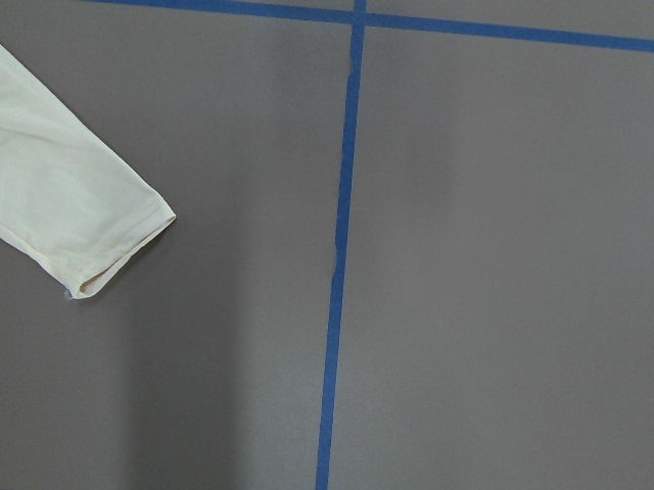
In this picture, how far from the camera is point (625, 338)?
38.4 cm

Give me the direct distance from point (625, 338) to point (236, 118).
36.0 cm

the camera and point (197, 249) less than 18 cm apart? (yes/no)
no

